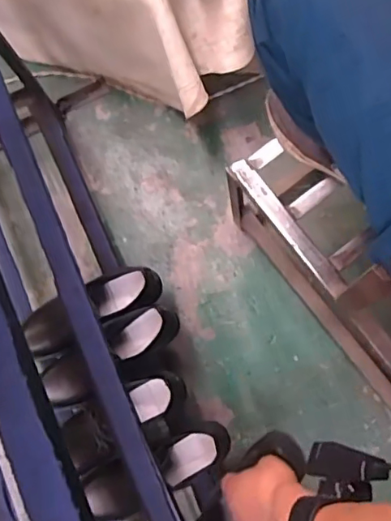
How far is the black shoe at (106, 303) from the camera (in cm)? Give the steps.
Edge pixels: (26, 341), (157, 273)
Real span across the view ~ 25.5 cm
Span in the image = sqrt((157 - 26)**2 + (341 - 273)**2) = 148 px
Focal length ~ 540 px
Depth = focal length * real span / span in the image = 540 * 25.5 / 148 = 93.0 cm
